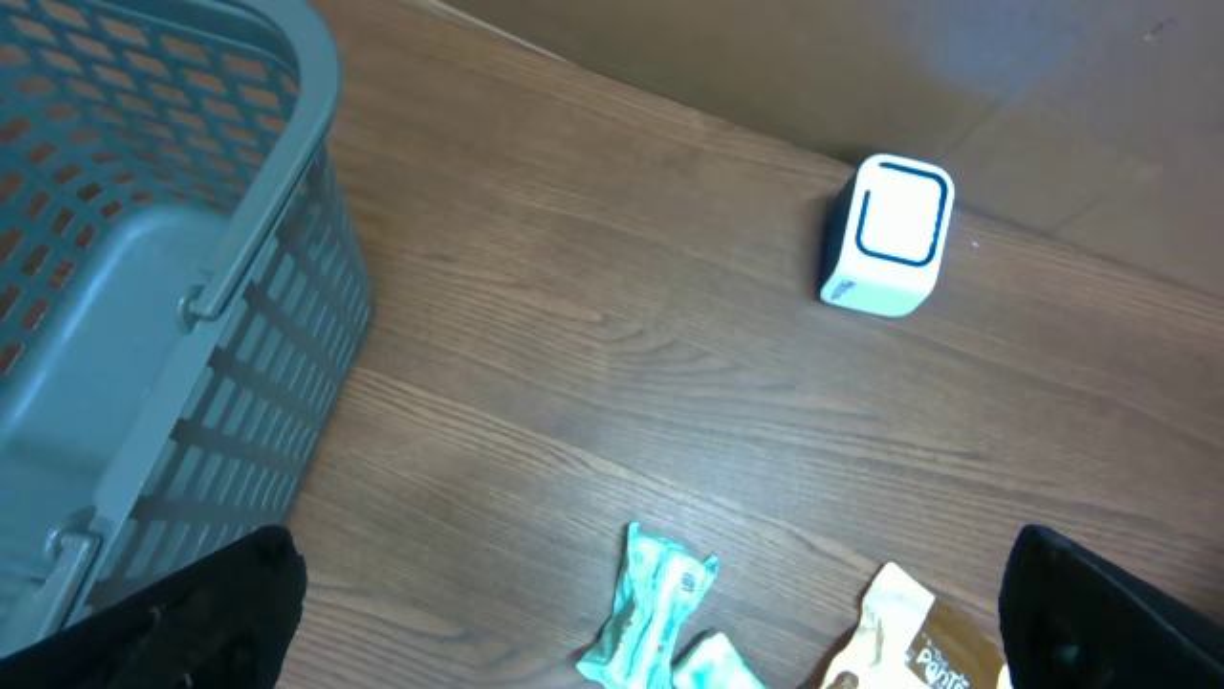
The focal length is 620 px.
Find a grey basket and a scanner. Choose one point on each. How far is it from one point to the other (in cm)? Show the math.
Grey basket: pixel (155, 288), depth ≈ 52.9 cm
Scanner: pixel (890, 234), depth ≈ 54.4 cm
Gap across the image ≈ 63.8 cm
Depth gap = 54.4 - 52.9 = 1.5 cm
Total distance = √(gap across the image² + depth gap²) = √(63.8² + 1.5²) = 63.8 cm
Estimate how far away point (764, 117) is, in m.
0.644
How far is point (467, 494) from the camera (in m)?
0.509
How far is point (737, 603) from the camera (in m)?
0.502
